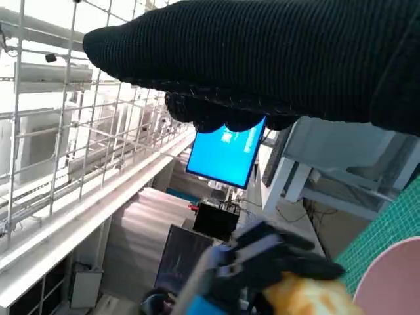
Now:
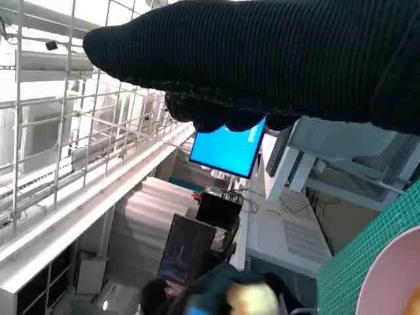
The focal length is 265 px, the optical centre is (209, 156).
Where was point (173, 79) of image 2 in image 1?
on the gripper
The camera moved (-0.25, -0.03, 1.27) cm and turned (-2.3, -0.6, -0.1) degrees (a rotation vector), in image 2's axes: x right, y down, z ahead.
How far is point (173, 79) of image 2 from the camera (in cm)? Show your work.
Same point in image 1: it moves with the camera, so can't triangulate
Depth ≈ 7.3 cm
